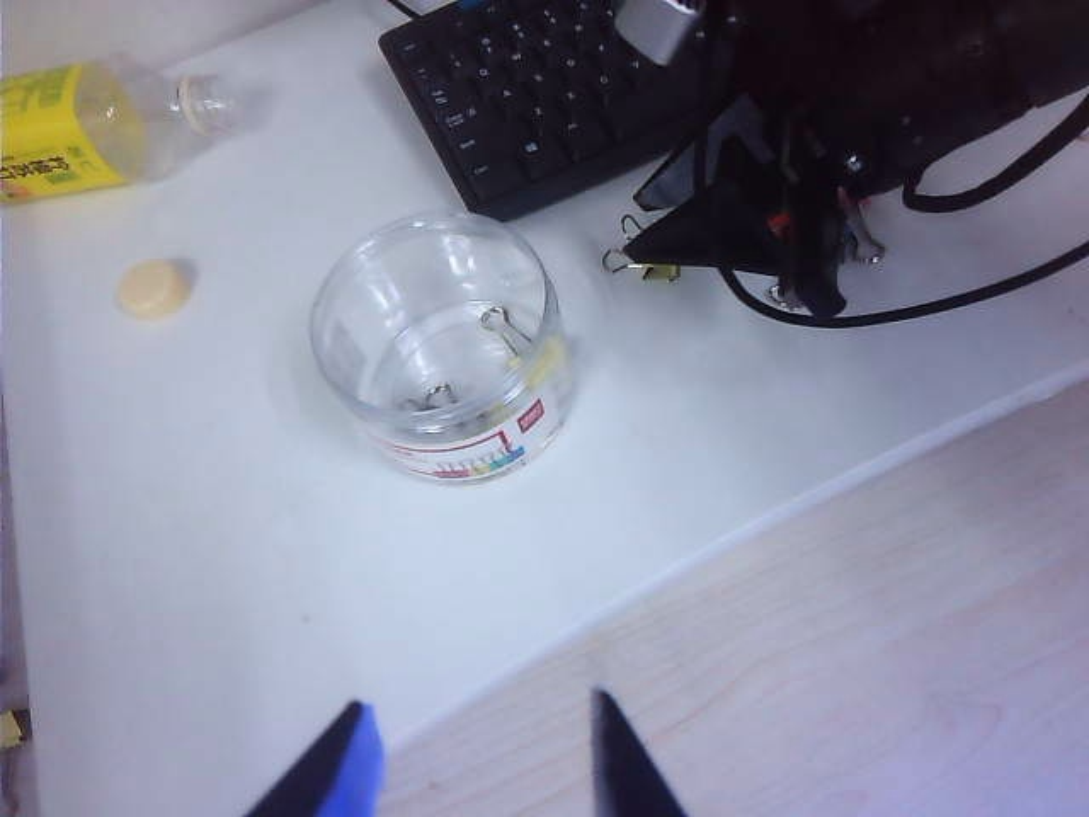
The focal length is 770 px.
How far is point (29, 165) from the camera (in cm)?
43.6
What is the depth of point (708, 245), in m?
0.322
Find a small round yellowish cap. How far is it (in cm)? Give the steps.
Location: (153, 290)
Opposite edges: (153, 259), (153, 317)
Size in pixels = 317 − 259 = 58 px
Physical size ≈ 3.2 cm
Depth = focal length × physical size / size in pixels = 770 × 3.2 / 58 = 42.5 cm
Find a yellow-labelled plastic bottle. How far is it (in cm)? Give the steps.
Location: (85, 126)
Opposite edges: (101, 61), (121, 182)
Size in pixels = √((121 − 101)² + (182 − 61)²) = 123 px
Physical size ≈ 6.7 cm
Depth = focal length × physical size / size in pixels = 770 × 6.7 / 123 = 41.9 cm
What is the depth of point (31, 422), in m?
0.393
